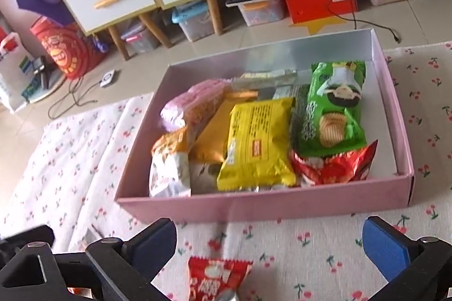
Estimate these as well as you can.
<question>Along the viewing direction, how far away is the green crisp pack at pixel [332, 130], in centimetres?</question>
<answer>27.2</answer>
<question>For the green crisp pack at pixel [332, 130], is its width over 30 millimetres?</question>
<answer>Yes</answer>
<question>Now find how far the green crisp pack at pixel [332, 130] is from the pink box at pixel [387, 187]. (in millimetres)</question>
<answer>69</answer>
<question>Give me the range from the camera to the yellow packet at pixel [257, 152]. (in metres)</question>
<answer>0.259</answer>
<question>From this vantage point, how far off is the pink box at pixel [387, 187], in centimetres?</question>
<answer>22.7</answer>
